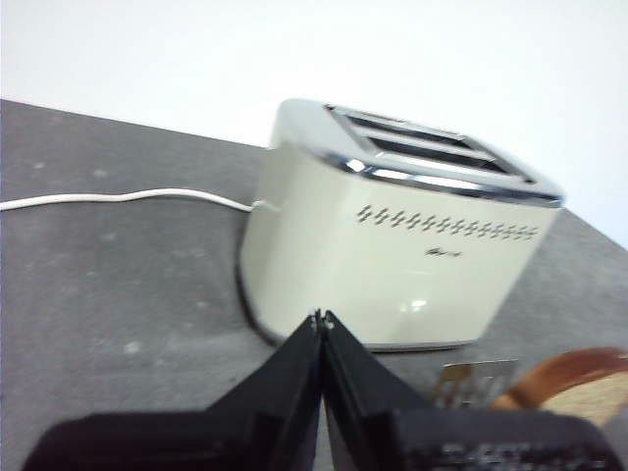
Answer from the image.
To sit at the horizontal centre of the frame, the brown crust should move left.
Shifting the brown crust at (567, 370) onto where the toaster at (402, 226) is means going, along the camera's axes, 2.8 inches to the left, 3.1 inches up and 3.3 inches forward.
